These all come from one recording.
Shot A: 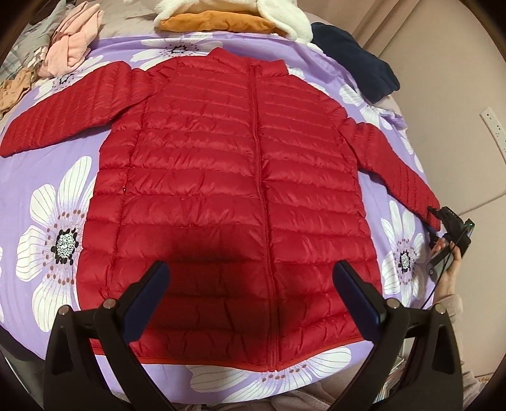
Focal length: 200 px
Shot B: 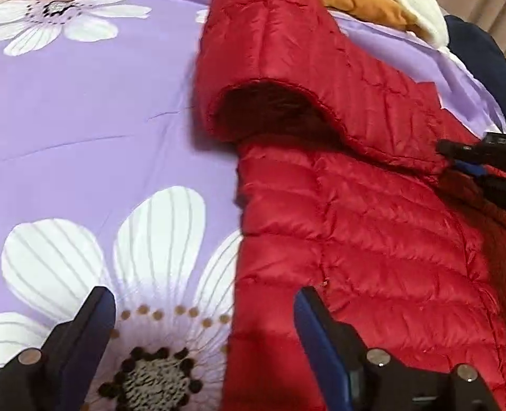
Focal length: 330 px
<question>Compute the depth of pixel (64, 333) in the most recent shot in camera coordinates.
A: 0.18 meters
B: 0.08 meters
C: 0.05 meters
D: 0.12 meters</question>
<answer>B</answer>
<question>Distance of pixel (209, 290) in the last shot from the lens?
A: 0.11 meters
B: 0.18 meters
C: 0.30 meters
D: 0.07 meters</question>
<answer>B</answer>
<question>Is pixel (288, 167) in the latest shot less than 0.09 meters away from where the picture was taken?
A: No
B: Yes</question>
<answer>A</answer>
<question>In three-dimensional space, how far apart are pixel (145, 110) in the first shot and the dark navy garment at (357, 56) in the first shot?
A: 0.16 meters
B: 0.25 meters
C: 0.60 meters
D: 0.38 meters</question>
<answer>C</answer>
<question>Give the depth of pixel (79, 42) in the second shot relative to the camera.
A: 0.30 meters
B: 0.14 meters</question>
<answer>A</answer>
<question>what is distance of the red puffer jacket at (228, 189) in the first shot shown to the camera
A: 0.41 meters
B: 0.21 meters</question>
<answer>B</answer>
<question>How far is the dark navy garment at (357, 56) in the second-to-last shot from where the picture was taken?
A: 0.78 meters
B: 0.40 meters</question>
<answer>B</answer>
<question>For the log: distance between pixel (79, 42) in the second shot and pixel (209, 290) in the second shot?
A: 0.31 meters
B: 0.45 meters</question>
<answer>A</answer>
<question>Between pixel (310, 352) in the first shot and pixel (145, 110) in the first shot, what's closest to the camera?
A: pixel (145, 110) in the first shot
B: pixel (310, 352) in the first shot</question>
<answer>B</answer>
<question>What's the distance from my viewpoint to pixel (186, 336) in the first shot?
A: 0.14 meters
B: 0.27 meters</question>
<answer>A</answer>
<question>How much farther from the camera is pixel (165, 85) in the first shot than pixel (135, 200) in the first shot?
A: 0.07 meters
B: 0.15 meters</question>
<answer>A</answer>
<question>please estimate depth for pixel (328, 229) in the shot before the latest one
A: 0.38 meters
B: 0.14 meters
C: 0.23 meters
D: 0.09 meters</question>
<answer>C</answer>
